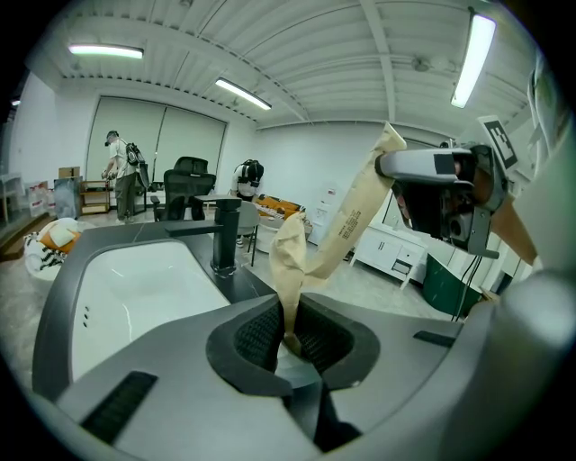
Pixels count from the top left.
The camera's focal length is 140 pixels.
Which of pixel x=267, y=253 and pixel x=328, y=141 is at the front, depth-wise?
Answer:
Pixel x=267, y=253
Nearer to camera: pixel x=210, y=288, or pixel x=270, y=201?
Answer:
Pixel x=210, y=288
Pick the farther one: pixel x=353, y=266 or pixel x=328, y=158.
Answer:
Pixel x=328, y=158
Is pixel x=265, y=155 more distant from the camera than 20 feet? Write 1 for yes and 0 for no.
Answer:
0
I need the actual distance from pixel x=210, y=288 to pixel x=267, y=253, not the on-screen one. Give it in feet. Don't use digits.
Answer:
Six feet
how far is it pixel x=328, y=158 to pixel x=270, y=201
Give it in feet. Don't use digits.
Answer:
Six feet
